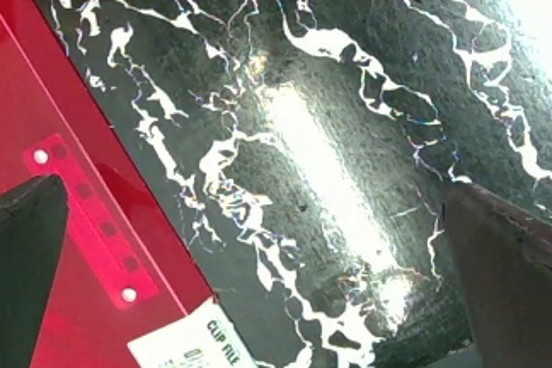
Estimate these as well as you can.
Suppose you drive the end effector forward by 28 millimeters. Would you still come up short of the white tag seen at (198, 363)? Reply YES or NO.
YES

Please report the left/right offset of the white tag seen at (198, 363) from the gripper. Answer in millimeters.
left by 33 millimeters

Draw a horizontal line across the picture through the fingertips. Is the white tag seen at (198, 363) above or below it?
below

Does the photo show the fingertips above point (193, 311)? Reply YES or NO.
YES

